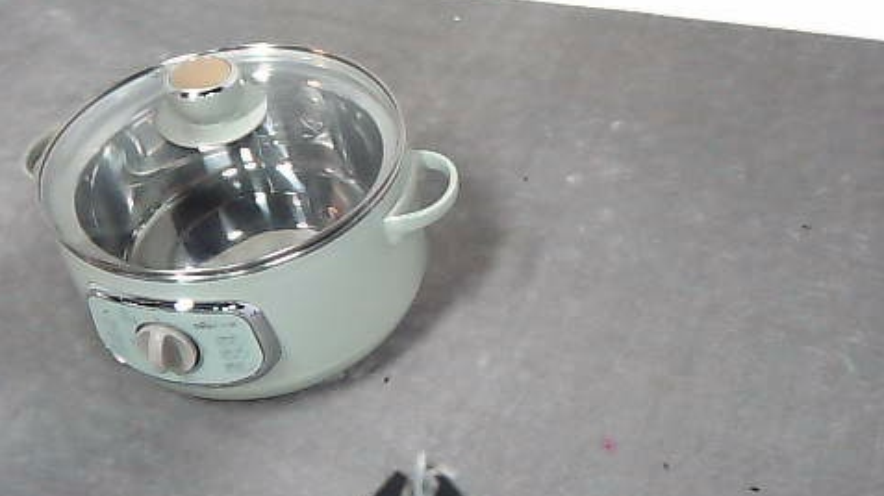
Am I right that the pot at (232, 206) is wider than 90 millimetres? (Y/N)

Y.

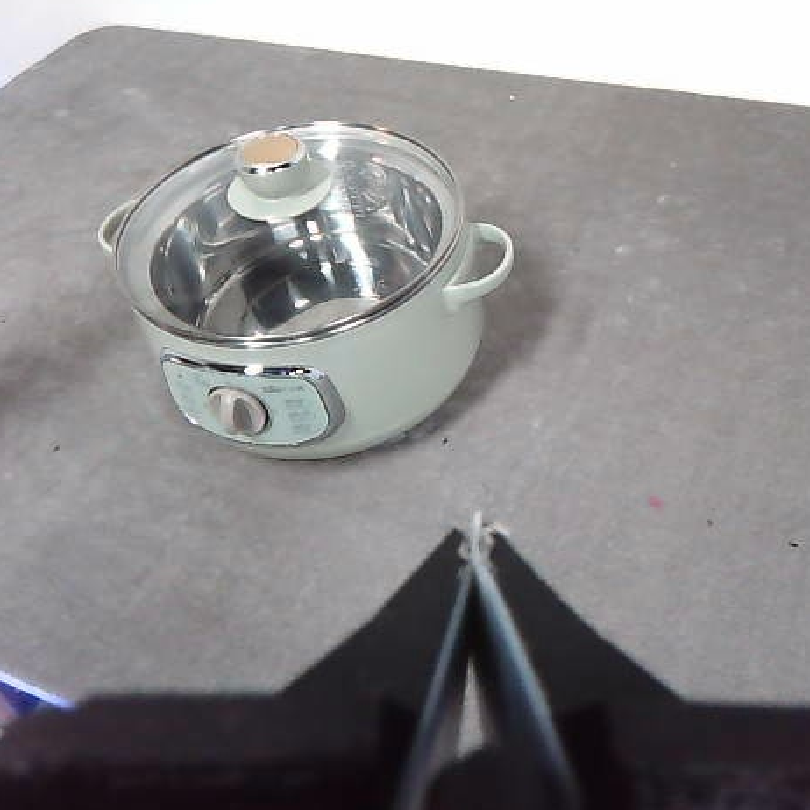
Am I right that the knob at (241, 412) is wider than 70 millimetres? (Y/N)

N.

